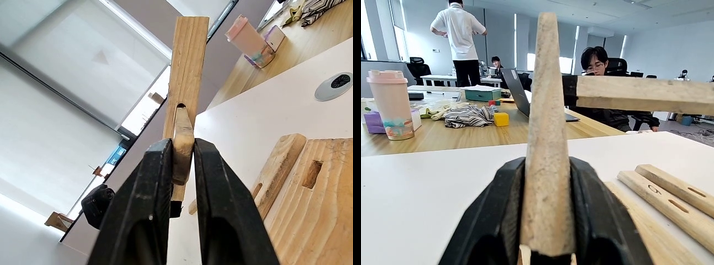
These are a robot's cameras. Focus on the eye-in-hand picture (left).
Question: Based on this photo, what's the distance between the point at column 306, row 125 and the point at column 342, row 43, in millimeters? A rough figure will do. Don't use digits.
Answer: One hundred eighty-five millimetres.

Question: Not the pixel distance, the real one: how far is the point at column 243, row 80 from the point at column 183, row 111, in millimeters? A rough figure will do. Don't use digits.
Answer: Six hundred forty-four millimetres.

Question: closer one? the point at column 342, row 43 / the point at column 243, row 80
Answer: The point at column 342, row 43.

